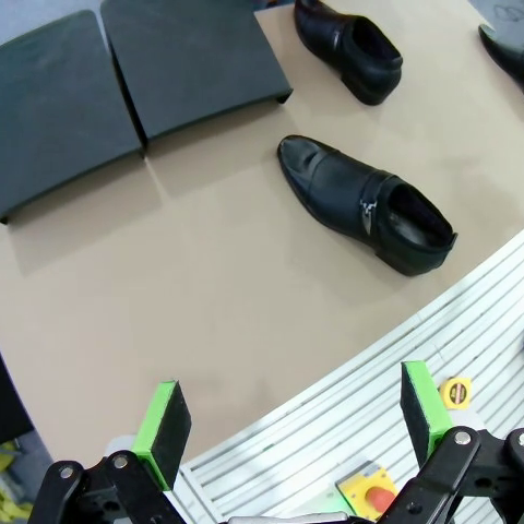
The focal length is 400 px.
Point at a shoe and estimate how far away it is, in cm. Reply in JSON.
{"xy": [355, 199], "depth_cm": 49.4}
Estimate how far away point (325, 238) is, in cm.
54.2
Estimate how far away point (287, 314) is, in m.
0.51
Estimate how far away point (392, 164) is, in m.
0.60
